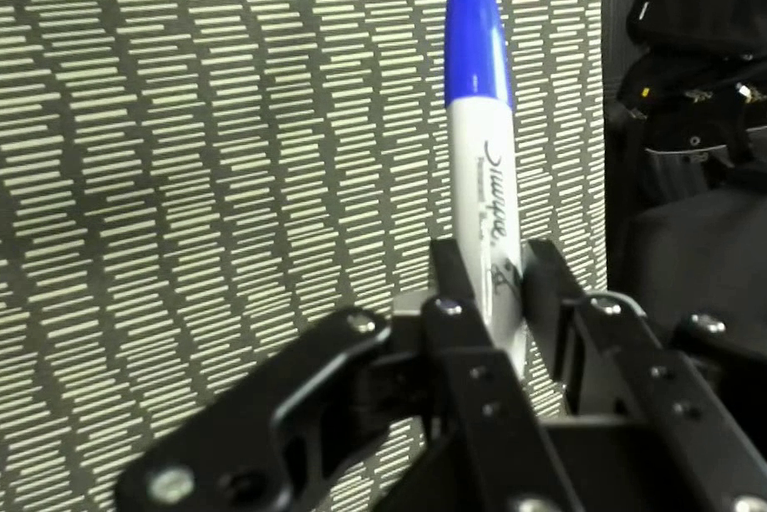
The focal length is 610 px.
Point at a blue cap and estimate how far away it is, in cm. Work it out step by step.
Location: (479, 43)
Endpoints: (444, 42), (505, 42)
Size in pixels = 505 - 444 = 61 px
Real size ≈ 1.9 cm
Depth = focal length × real size / size in pixels = 610 × 1.9 / 61 = 19.0 cm
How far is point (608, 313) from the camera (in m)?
0.12
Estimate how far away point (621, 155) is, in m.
1.23
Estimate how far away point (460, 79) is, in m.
0.19
